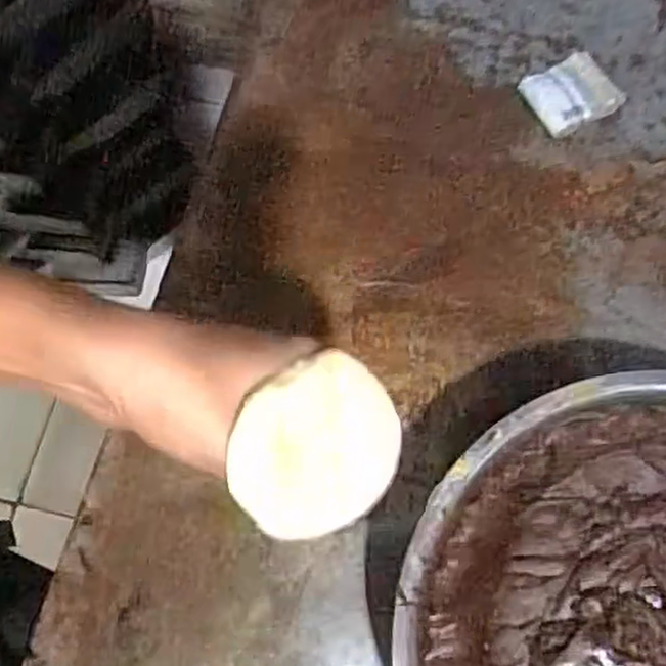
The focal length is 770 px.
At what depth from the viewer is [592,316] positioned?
0.676 metres

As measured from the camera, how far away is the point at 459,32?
805mm

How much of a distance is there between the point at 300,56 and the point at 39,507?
1.018 metres

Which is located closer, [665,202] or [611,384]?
[611,384]

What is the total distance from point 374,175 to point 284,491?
0.478 metres

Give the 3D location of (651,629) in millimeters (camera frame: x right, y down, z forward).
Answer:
(197, 184, 479)

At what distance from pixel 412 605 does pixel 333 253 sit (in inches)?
13.57

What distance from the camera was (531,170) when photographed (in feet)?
2.437

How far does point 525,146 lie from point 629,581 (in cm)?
42.6

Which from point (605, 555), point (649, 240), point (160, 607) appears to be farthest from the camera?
point (649, 240)

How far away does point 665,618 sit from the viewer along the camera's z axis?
0.481 metres

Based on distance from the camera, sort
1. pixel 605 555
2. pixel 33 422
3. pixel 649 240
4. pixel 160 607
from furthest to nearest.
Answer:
pixel 33 422 > pixel 649 240 > pixel 160 607 > pixel 605 555

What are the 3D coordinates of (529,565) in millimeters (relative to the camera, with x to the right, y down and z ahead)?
(128, 151, 504)

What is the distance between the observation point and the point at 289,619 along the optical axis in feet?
1.944

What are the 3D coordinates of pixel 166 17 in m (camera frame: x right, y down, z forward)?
(-0.321, -0.606, 1.498)

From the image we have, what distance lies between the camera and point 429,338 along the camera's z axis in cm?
67.7

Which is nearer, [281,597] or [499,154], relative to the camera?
[281,597]

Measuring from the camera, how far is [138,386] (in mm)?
312

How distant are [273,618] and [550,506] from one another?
0.758ft

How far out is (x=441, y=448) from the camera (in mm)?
640

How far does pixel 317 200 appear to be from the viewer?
734 mm

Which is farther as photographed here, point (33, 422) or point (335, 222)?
point (33, 422)
